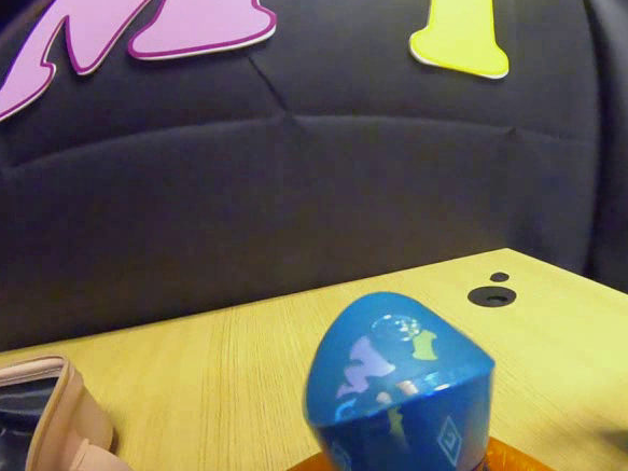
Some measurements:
Where along the depth axis is pixel (165,208), counting from the camera? Report lengths in centimetres. Leave out the unit.
34.2

For this image, is the counter at (237,390) less than 60 centimetres away from the camera? Write 1 for yes and 0 for no. Don't guess: give "absent" if it isn't shown.
1

